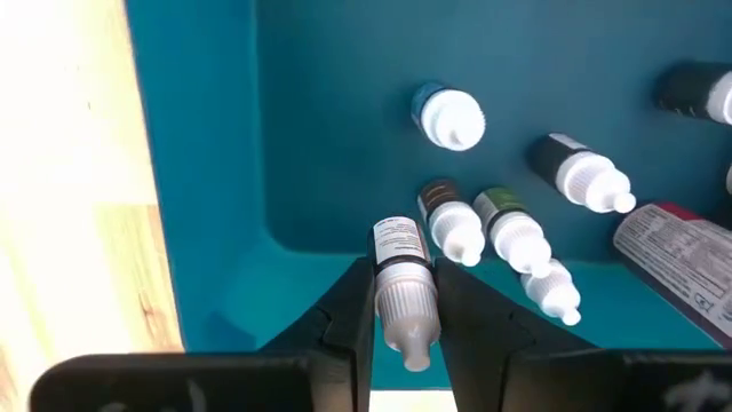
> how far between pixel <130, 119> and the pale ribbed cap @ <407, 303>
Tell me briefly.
Pixel <130, 119> and the pale ribbed cap @ <407, 303> sit about 13.5 centimeters from each other.
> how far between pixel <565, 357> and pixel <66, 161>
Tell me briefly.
Pixel <565, 357> and pixel <66, 161> sit about 19.2 centimeters from each other.
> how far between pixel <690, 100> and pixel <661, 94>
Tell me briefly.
Pixel <690, 100> and pixel <661, 94> sit about 1.5 centimeters from each other.
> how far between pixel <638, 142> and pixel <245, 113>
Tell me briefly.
Pixel <638, 142> and pixel <245, 113> sit about 16.2 centimeters from each other.
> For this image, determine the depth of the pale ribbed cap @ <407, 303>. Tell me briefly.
Relative to the camera, the pale ribbed cap @ <407, 303> sits at a depth of 9.3 centimeters.
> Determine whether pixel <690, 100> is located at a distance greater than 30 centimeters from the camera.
no
